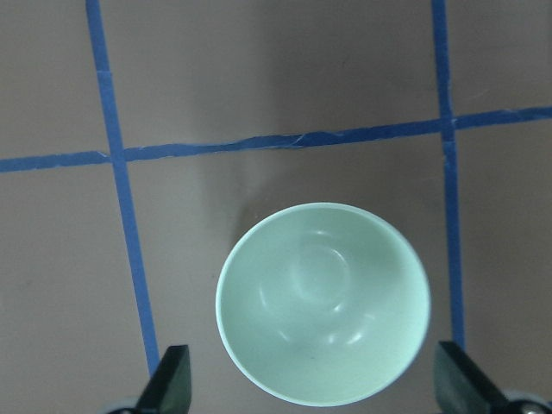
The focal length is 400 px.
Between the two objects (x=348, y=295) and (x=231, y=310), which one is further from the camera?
(x=348, y=295)

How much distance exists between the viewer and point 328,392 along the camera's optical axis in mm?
266

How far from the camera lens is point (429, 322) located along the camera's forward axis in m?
0.314

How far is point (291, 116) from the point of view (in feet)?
0.938

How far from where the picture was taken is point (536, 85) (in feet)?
0.938

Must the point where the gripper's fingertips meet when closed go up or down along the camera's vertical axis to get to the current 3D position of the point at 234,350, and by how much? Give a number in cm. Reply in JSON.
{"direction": "down", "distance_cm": 3.3}

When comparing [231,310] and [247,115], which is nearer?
[231,310]

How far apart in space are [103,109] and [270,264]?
161 millimetres

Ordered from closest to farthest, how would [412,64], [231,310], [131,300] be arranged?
[231,310] < [412,64] < [131,300]

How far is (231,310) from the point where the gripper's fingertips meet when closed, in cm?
11.0

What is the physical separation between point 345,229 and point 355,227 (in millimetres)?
12

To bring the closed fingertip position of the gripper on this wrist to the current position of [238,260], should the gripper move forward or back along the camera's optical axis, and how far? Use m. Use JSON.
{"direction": "forward", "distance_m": 0.092}

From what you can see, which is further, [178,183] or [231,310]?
[178,183]

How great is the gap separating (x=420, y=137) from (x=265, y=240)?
0.136 meters

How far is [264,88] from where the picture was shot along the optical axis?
0.283 m

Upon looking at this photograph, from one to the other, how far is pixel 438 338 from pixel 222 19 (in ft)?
0.946

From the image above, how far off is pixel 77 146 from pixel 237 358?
0.186m

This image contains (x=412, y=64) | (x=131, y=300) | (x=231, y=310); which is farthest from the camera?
(x=131, y=300)

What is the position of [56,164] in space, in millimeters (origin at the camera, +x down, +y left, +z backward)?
(-32, 160, -288)

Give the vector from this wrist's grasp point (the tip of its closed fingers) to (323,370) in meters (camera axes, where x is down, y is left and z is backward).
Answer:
(0.056, -0.019, -0.120)

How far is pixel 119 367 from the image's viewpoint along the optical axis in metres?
0.314

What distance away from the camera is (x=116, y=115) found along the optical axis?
28.3 cm

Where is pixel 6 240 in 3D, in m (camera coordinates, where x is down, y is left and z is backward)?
(0.023, 0.202, -0.296)

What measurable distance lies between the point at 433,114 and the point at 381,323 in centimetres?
15.5

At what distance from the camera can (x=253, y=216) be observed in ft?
0.975

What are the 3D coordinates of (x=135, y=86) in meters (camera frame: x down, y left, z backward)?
(-0.086, 0.100, -0.281)

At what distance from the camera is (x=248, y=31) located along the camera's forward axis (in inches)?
10.88
